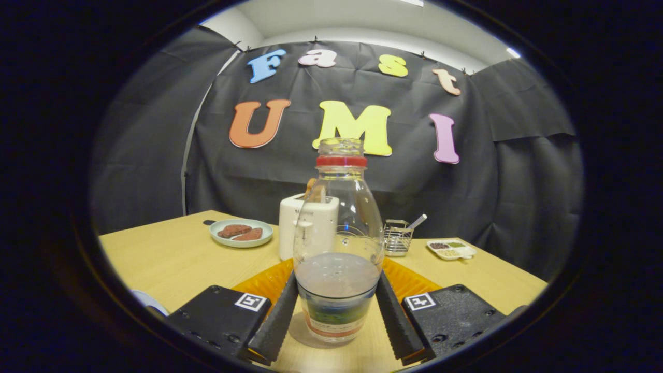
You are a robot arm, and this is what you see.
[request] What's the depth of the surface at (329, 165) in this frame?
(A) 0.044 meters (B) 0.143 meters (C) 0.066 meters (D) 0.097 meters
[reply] (D)
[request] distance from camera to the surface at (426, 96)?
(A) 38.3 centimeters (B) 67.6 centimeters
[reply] (B)
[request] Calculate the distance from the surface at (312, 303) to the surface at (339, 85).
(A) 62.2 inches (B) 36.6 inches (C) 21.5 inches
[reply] (B)
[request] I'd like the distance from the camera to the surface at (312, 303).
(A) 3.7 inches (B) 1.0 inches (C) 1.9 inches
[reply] (A)
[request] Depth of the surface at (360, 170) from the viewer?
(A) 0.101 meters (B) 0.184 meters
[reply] (A)
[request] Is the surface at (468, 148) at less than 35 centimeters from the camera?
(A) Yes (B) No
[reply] (B)
